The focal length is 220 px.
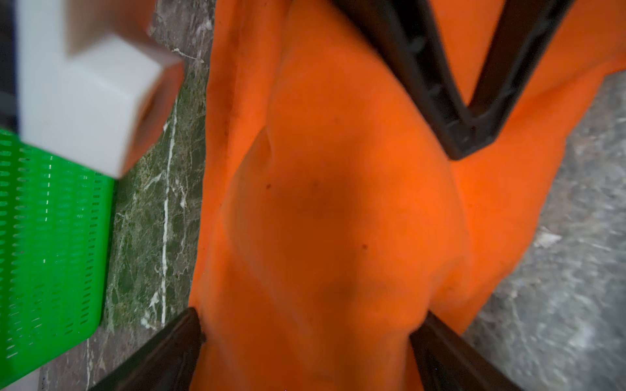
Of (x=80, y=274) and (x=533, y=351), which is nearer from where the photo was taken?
(x=533, y=351)

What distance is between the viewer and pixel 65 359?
1.037 ft

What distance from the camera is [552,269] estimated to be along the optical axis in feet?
0.265

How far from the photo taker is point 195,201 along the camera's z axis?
179mm

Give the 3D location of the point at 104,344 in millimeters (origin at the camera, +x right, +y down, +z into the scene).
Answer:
(-237, 164, 255)

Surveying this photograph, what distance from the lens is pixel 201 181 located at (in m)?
0.176

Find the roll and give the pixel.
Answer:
[338, 202]

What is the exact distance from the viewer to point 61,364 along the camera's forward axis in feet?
1.060

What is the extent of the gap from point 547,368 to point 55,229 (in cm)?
33.9

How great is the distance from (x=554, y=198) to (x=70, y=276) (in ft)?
1.176

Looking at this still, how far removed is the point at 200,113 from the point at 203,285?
0.447ft

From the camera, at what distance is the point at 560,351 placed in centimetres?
8.0

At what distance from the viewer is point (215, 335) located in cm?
8.4

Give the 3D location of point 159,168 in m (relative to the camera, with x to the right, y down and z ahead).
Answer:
(-0.138, -0.022, 0.205)

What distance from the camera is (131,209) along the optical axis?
0.229 metres

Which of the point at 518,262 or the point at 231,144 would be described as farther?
the point at 231,144

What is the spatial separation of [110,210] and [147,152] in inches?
3.32

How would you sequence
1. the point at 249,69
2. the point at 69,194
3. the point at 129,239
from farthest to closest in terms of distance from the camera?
1. the point at 129,239
2. the point at 69,194
3. the point at 249,69
